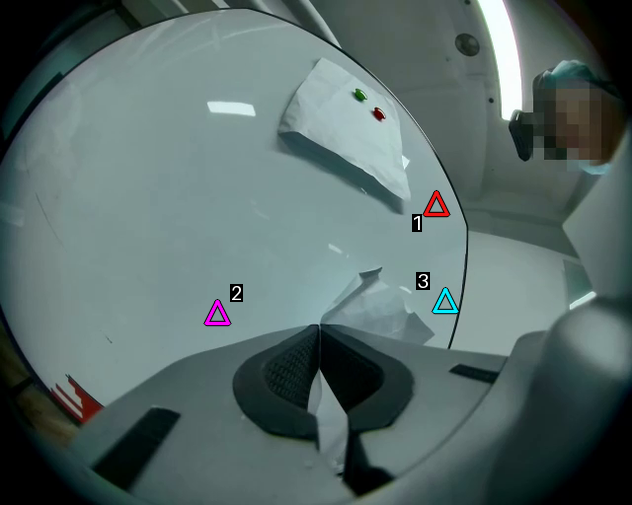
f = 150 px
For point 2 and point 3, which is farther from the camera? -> point 3
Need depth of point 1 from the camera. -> 0.285 m
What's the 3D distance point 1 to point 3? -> 0.233 m
